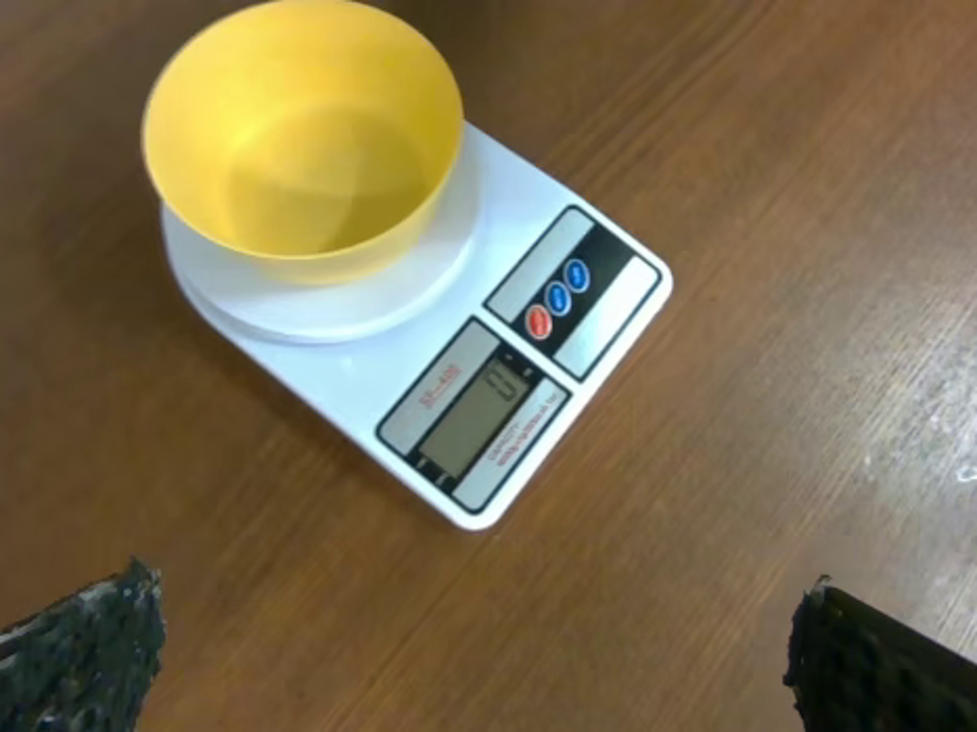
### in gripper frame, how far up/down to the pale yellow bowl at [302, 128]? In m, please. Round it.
0.04m up

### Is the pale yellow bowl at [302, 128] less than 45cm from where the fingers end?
yes

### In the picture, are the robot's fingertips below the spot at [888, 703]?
no

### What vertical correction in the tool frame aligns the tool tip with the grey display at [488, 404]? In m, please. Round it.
0.07m down

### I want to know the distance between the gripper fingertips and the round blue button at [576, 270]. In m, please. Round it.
0.23m

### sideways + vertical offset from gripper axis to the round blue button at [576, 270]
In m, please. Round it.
0.04m right and 0.02m down

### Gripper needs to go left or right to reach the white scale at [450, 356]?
left

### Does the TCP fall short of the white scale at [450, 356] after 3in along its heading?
yes

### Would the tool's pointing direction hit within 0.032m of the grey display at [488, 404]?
no

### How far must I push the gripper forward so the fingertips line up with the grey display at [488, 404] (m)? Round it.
0.19m

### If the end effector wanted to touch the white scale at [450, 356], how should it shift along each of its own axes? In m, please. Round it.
0.01m left, 0.05m down and 0.20m forward

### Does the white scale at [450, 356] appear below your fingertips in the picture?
no

